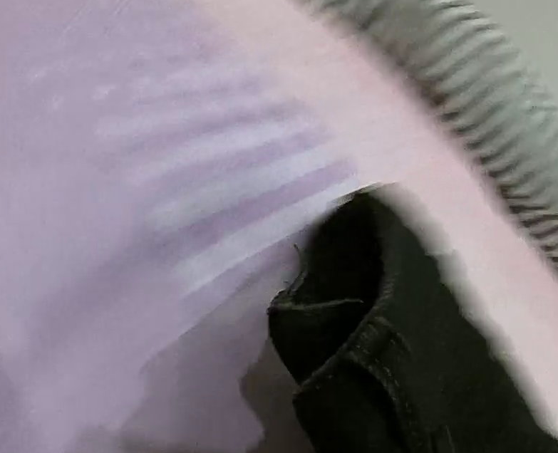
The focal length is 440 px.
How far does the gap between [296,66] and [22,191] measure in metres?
0.217

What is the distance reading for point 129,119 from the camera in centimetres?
20.1

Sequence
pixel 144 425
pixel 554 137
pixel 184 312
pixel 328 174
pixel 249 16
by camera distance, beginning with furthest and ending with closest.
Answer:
pixel 554 137, pixel 249 16, pixel 328 174, pixel 184 312, pixel 144 425

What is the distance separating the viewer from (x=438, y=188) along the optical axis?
0.333m

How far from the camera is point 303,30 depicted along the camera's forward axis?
351mm

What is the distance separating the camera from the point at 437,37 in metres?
0.366

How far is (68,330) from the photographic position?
13.8cm

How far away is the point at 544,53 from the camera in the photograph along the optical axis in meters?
0.474

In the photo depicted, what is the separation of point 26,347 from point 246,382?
0.086m

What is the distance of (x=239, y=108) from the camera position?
0.250 meters

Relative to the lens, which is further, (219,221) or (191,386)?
(219,221)

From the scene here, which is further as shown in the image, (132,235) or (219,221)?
(219,221)

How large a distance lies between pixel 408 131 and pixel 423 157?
28 millimetres

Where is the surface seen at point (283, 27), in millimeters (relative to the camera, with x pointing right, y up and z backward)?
(-4, 165, -337)

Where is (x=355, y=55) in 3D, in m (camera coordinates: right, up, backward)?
(0.062, 0.160, -0.380)

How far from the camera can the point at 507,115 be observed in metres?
0.364

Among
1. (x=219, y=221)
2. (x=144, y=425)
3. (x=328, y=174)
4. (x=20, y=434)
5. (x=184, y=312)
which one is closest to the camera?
(x=20, y=434)

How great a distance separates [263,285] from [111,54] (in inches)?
6.12

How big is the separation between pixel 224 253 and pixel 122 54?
5.26 inches

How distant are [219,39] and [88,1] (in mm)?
95

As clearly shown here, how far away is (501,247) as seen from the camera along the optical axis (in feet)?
1.150

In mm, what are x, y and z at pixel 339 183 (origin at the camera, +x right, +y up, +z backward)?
(36, 26, -263)

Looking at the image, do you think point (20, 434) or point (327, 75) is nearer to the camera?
point (20, 434)
